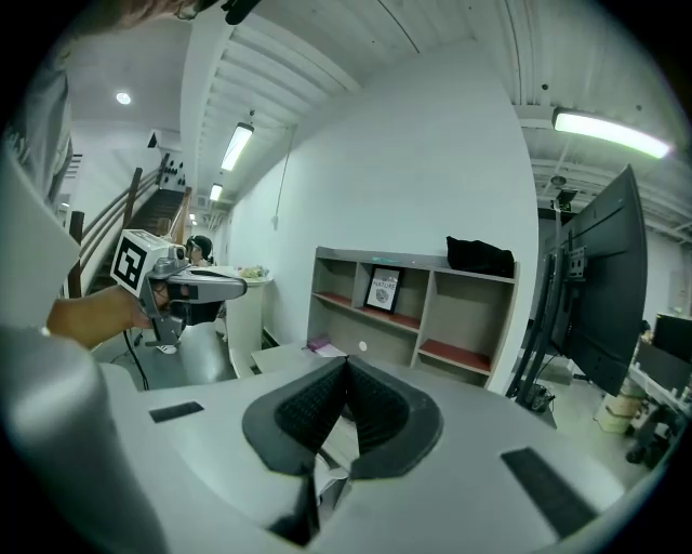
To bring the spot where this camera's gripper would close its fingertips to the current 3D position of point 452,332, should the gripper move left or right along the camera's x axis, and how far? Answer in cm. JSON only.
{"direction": "right", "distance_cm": 41.2}

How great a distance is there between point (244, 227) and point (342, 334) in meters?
2.69

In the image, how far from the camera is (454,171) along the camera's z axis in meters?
0.53

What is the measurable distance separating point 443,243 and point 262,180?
8.742 ft

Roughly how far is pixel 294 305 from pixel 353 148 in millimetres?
1249

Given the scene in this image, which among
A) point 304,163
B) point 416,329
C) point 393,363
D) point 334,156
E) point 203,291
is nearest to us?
point 203,291

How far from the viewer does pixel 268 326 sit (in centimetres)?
166.1

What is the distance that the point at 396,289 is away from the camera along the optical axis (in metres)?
0.69

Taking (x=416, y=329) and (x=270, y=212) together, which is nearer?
(x=416, y=329)

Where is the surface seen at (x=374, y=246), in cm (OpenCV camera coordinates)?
(13.9, -15.3, 80.5)

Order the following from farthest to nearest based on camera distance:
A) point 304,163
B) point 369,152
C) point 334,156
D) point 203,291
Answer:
point 304,163 > point 334,156 > point 369,152 > point 203,291

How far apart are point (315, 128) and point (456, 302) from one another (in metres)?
1.88

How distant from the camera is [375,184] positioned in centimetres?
80.2

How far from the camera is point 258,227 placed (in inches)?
78.81

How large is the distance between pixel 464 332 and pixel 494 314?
0.13 meters

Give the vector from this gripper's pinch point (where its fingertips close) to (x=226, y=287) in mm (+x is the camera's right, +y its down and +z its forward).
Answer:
(-157, -39, 88)

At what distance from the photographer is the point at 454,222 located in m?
0.55

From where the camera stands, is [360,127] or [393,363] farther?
[360,127]

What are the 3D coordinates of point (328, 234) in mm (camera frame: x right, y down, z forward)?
(-123, -279, 1052)

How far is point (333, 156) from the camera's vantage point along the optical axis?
3.475 ft

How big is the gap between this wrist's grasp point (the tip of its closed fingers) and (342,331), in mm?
867

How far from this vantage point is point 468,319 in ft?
1.68

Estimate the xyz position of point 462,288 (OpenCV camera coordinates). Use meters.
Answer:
(0.428, 0.043, 0.535)

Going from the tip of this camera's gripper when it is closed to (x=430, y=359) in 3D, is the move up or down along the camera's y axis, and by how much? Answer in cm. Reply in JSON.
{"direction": "down", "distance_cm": 28.8}

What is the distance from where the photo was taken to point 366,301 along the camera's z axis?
772mm

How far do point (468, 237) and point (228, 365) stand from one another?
6.095ft

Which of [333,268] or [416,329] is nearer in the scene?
[416,329]
